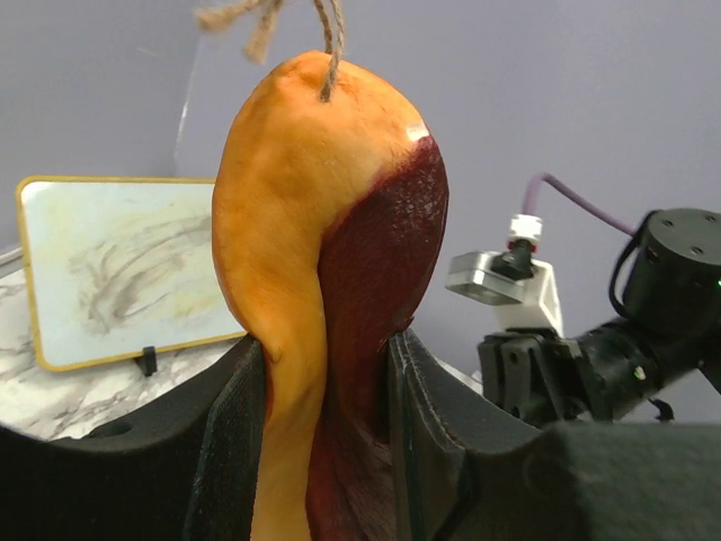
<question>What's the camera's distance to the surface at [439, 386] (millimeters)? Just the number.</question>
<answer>95</answer>
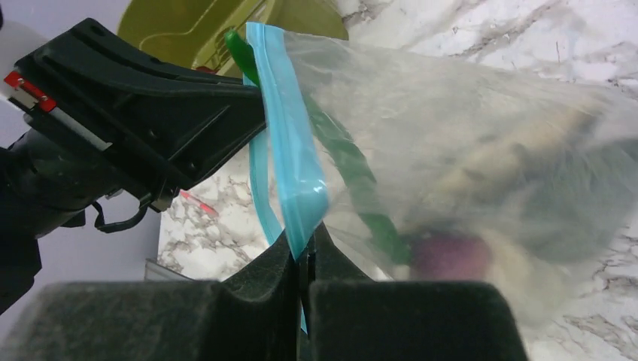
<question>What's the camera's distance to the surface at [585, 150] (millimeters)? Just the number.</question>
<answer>302</answer>
